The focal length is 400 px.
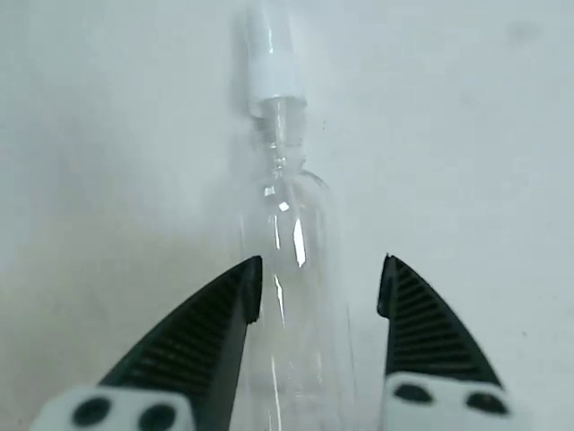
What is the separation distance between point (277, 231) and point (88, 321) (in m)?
0.097

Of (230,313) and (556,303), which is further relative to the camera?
(556,303)

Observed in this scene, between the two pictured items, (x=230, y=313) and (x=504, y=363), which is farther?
(x=504, y=363)

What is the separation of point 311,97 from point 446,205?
7.1 cm

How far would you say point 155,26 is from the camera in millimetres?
178

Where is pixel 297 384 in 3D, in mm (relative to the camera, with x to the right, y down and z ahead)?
(1, 73, 175)

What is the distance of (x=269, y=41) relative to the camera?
169mm

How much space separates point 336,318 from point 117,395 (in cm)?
11.1

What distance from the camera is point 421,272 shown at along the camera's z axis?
6.59 inches

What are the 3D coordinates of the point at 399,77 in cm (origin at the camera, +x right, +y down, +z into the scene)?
(4.3, -5.6, 16.5)

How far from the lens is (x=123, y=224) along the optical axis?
183 millimetres

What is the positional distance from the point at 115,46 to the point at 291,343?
15.2 centimetres

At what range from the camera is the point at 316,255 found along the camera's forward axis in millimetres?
173

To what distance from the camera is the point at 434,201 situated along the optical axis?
0.542 feet

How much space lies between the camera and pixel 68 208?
18.5 cm

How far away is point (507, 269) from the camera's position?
16.3 cm
